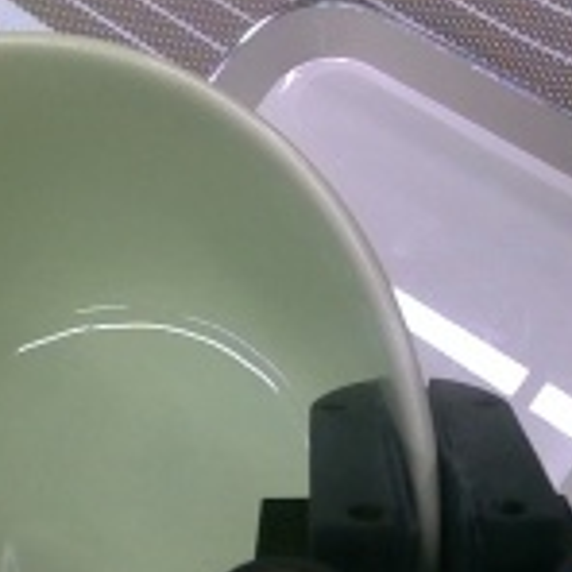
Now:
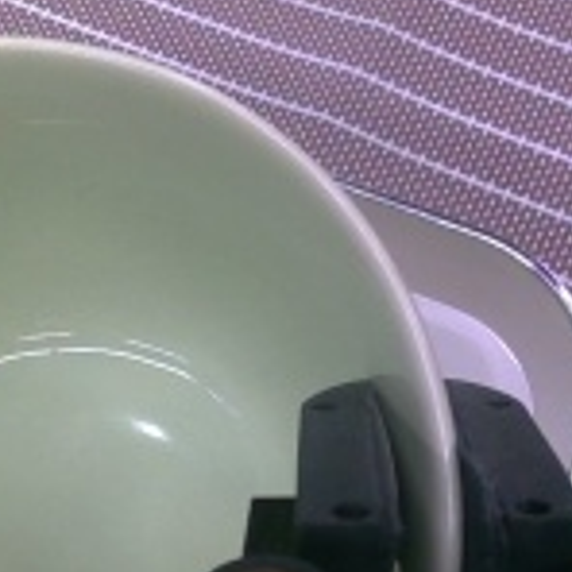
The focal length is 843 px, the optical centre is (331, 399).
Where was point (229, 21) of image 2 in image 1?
out of view
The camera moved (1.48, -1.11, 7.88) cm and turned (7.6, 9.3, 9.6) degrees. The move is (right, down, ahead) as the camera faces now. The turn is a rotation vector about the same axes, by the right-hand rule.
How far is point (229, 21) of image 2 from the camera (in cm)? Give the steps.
Match in image 1: out of view, so can't triangulate
Estimated depth: about 18.8 cm
